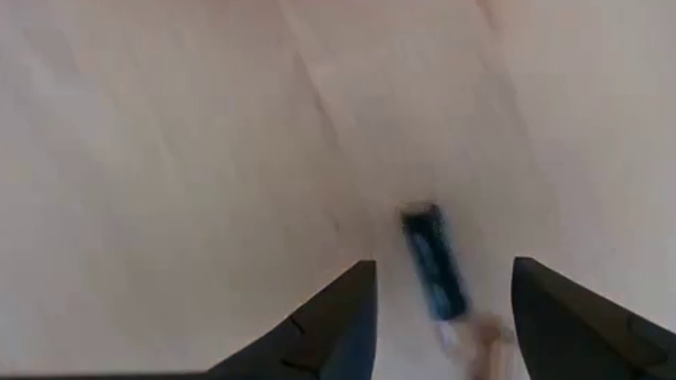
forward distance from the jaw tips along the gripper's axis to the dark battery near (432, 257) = 0.01 m
